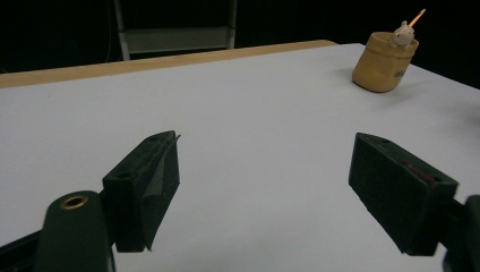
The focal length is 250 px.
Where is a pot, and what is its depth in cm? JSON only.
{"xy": [384, 61], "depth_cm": 37.9}
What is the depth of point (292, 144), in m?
0.278
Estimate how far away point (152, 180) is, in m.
0.073
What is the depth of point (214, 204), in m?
0.204
